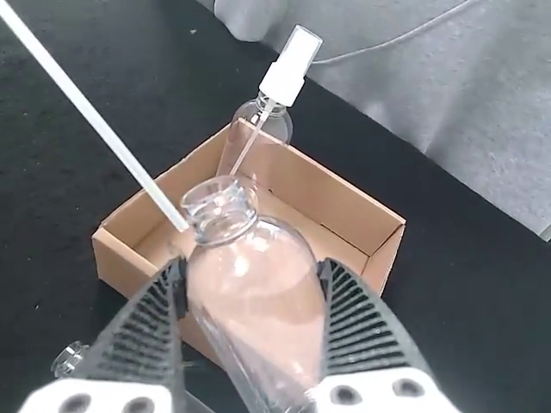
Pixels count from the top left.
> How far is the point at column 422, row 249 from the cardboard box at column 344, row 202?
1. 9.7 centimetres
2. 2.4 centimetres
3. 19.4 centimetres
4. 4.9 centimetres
1. 9.7 centimetres
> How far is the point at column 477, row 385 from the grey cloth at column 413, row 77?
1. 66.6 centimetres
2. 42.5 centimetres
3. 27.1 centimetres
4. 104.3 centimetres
3. 27.1 centimetres
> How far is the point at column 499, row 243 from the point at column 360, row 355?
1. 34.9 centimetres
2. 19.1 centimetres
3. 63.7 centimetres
1. 34.9 centimetres
